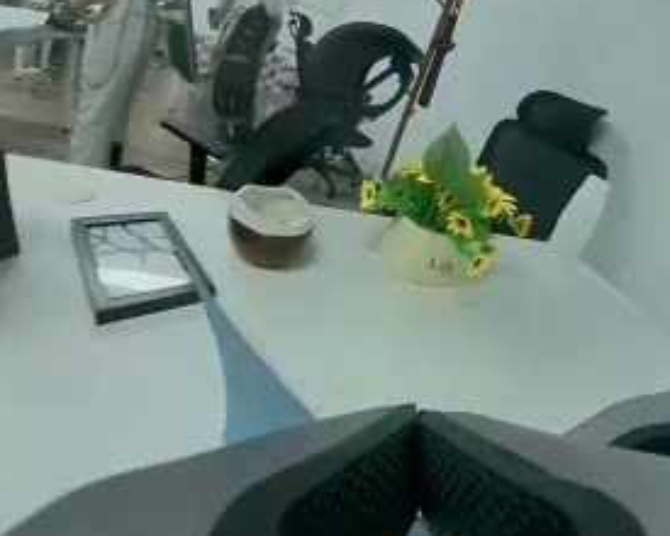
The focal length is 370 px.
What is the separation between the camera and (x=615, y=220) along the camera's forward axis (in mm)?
860

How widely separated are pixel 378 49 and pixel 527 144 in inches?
31.36

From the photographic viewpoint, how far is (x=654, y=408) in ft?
0.33

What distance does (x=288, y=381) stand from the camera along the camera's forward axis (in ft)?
1.01

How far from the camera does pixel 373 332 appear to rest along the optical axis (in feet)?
1.26

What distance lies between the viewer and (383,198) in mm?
458

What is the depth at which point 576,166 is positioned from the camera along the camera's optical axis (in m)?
0.88

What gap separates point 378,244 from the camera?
54.5cm

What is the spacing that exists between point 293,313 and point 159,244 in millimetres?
163

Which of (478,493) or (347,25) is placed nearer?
(478,493)

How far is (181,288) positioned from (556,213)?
39.28 inches

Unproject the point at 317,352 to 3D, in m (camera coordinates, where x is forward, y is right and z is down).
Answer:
(0.344, -0.017, 0.078)

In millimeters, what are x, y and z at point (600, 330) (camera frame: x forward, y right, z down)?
(494, 420, 115)

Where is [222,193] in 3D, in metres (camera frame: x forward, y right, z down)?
(0.548, -0.170, -0.108)

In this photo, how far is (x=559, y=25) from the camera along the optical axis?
106.5 centimetres

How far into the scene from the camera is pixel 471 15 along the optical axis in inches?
65.36

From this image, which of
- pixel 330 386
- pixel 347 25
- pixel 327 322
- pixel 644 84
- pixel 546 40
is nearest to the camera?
pixel 330 386

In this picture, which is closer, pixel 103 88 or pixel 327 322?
pixel 327 322

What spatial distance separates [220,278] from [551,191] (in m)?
0.98

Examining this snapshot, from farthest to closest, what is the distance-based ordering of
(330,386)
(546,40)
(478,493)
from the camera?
1. (546,40)
2. (330,386)
3. (478,493)

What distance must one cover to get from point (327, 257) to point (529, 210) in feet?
2.73

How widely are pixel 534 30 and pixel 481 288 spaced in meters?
1.38

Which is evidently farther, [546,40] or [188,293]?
[546,40]
